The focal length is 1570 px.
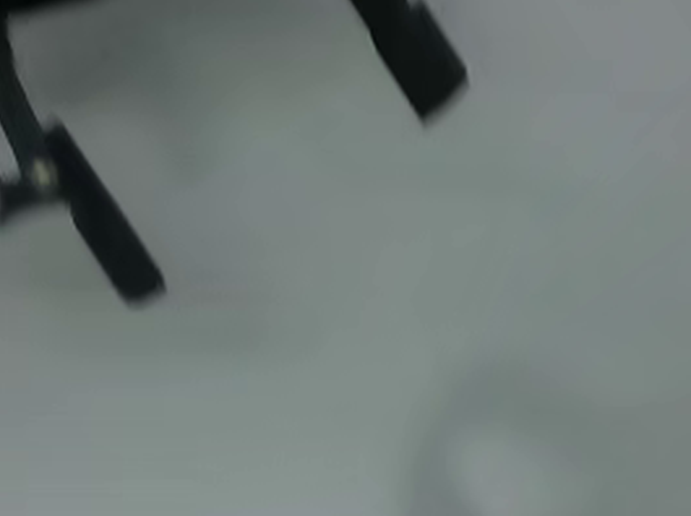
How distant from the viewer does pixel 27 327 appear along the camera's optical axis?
1.111 feet

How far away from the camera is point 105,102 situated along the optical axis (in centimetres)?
35.1

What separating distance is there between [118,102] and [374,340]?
77 mm

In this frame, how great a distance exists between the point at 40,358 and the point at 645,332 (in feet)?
0.425

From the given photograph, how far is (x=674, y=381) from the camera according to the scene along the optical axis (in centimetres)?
33.5

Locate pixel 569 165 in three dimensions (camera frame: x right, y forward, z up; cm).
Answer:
(4.9, 34.7, 2.0)

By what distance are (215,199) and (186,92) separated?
0.99 inches

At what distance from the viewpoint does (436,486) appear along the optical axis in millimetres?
330

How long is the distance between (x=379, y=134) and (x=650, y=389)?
0.266 ft

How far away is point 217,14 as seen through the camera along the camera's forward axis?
0.355m

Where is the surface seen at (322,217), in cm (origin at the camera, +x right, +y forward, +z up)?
(-0.5, 34.4, 0.9)

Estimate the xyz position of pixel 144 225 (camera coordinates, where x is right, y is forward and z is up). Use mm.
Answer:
(-43, 344, 7)

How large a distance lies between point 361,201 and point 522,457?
2.59 inches

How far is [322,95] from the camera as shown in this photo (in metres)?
0.351

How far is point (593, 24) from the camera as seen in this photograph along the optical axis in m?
0.354

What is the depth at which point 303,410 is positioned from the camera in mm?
334

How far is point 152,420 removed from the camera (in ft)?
1.094

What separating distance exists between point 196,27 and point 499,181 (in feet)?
0.247
